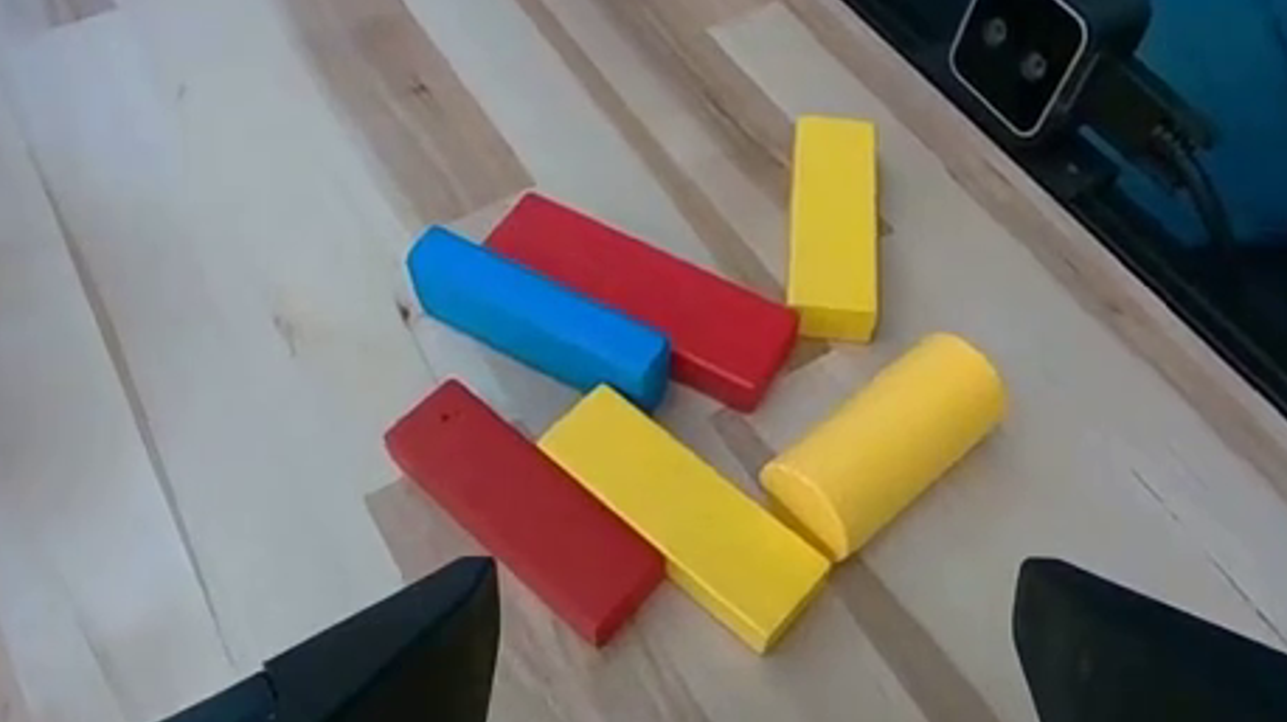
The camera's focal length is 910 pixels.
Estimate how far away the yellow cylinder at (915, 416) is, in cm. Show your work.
Physical span ≈ 6.4 cm
Opposite edges: (793, 524), (983, 358)
Span in pixels = sqrt((983 - 793)^2 + (524 - 358)^2) = 252 px
Depth = focal length * physical span / span in pixels = 910 * 6.4 / 252 = 23.1 cm
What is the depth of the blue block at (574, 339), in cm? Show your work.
Physical span ≈ 7.9 cm
Opposite edges: (408, 258), (665, 384)
Span in pixels = sqrt((665 - 408)^2 + (384 - 258)^2) = 286 px
Depth = focal length * physical span / span in pixels = 910 * 7.9 / 286 = 25.1 cm
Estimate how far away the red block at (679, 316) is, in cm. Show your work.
Physical span ≈ 9.1 cm
Opposite edges: (497, 226), (779, 366)
Span in pixels = sqrt((779 - 497)^2 + (366 - 226)^2) = 315 px
Depth = focal length * physical span / span in pixels = 910 * 9.1 / 315 = 26.3 cm
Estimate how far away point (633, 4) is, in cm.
33.1
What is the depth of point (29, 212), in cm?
27.6
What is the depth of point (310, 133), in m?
0.30
